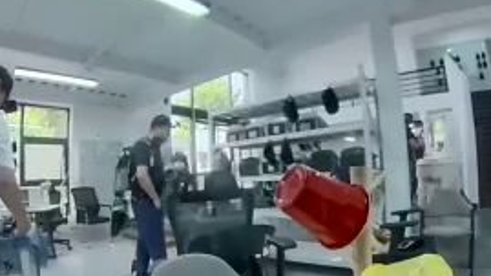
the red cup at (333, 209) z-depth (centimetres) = 26.3
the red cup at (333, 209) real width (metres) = 0.058
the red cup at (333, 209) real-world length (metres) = 0.095
